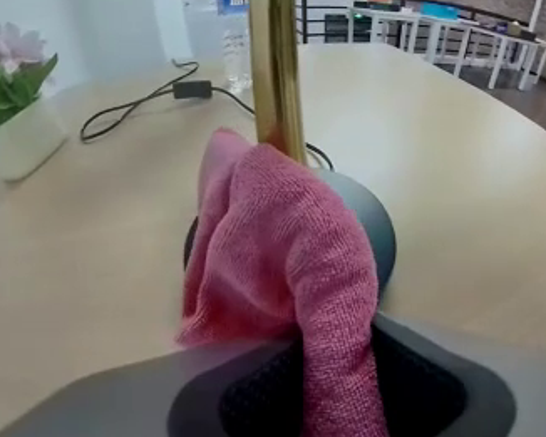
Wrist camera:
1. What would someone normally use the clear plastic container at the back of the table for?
It is a bottle, normally used for holding drinking water.
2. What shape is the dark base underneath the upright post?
Round and flat, like a disc.
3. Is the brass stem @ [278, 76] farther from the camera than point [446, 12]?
no
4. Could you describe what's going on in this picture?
A gripper is holding a pink cloth against the dark base of something with a gold upright post, on a pale wood-coloured table. A potted plant, a black cable and a clear plastic bottle are also on the table, and there are white tables further back in the room.
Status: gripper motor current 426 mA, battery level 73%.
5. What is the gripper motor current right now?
426 mA
